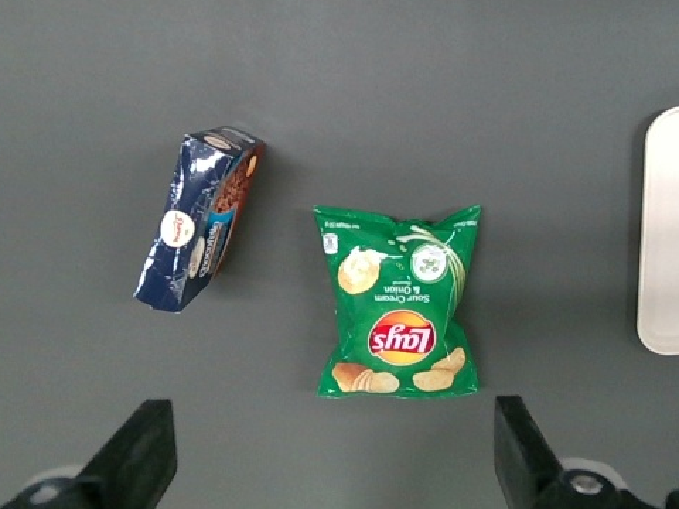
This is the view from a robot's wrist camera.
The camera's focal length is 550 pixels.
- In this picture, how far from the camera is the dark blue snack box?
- 44.8 centimeters.
